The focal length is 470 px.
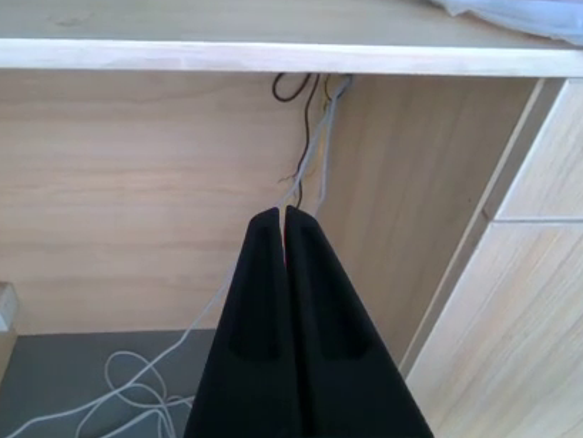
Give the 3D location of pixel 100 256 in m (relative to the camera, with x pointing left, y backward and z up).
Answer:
(0.411, -0.996, -0.080)

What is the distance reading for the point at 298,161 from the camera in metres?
0.921

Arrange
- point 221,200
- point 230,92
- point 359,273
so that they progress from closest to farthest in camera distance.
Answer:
1. point 359,273
2. point 230,92
3. point 221,200

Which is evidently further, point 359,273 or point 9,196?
point 9,196

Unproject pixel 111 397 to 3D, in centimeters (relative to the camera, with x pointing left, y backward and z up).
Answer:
(40.6, -103.5, -40.3)

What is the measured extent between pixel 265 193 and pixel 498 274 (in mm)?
558

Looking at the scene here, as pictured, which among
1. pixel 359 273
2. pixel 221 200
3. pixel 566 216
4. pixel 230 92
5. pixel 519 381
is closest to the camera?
pixel 566 216

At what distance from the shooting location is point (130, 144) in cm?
84.6

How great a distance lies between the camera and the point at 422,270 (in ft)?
1.764

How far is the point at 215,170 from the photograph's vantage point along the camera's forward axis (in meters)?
0.913

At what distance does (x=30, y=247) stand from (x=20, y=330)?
282 mm

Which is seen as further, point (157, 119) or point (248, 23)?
point (157, 119)

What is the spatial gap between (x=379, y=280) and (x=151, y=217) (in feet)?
1.666

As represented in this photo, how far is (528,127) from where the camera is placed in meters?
0.383

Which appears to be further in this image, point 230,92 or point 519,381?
point 230,92

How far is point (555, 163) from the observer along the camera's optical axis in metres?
0.397

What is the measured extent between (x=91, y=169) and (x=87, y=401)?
0.534m

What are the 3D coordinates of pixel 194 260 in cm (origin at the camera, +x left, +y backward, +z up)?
(21.6, -105.1, -9.3)

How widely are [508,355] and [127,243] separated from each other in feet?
2.406

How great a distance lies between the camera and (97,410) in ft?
3.326

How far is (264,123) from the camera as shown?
34.17 inches

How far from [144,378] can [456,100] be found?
3.011 ft

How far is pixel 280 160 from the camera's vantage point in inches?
36.32
